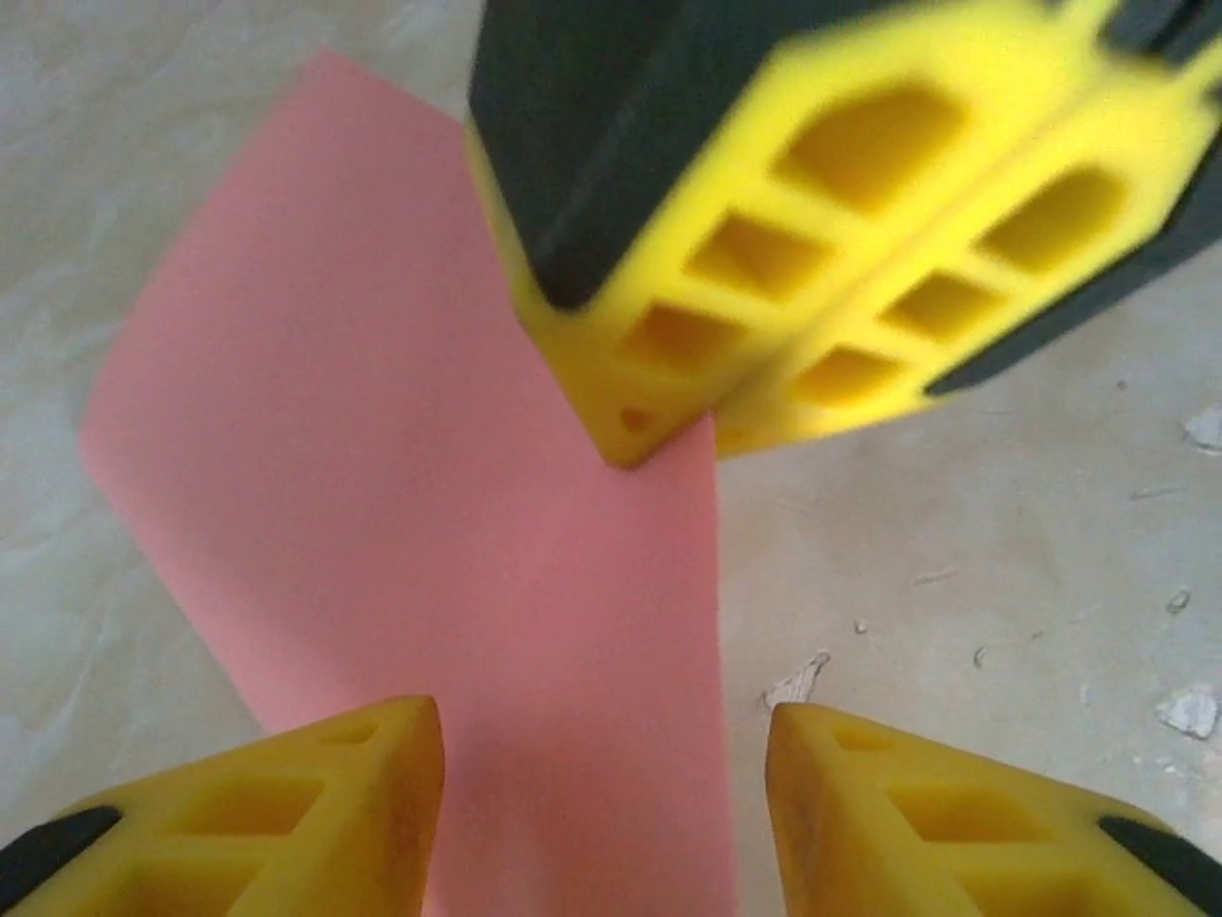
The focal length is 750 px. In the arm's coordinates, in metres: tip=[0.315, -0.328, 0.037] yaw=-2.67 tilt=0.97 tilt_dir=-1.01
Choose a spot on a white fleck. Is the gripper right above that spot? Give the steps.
White fleck: at (1190, 711)
Spot straight below the gripper: (623, 763)
Gap right in the picture ~ 0.081 m
Gap up in the picture ~ 0.005 m
Picture right, in the arm's axes = (cos(yaw), sin(yaw)) = (cos(-2.67), sin(-2.67)) = (-0.891, -0.454)
Picture up, in the arm's axes = (-sin(yaw), cos(yaw)) = (0.454, -0.891)
Move = gap right * picture right + gap up * picture up = 0.081 * (-0.891, -0.454) + 0.005 * (0.454, -0.891) = (-0.070, -0.041) m
New position = tip + move = (0.315, -0.328) + (-0.070, -0.041) = (0.245, -0.369) m
Distance to move = sqrt((-0.070)**2 + (-0.041)**2) = 0.081 m
Lined up (within 0.02 m)? 0.081 >= 0.02, so no
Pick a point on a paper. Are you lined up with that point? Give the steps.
Paper: at (333, 440)
Spot straight below the gripper: (623, 763)
Gap right in the picture ~ -0.053 m
Gap up in the picture ~ 0.055 m
Picture right, in the arm's axes = (cos(yaw), sin(yaw)) = (cos(-2.67), sin(-2.67)) = (-0.891, -0.454)
Picture up, in the arm's axes = (-sin(yaw), cos(yaw)) = (0.454, -0.891)
Move = gap right * picture right + gap up * picture up = -0.053 * (-0.891, -0.454) + 0.055 * (0.454, -0.891) = (0.072, -0.025) m
New position = tip + move = (0.315, -0.328) + (0.072, -0.025) = (0.387, -0.353) m
Distance to move = sqrt(0.072**2 + (-0.025)**2) = 0.076 m
Lined up (within 0.02 m)? 0.076 >= 0.02, so no
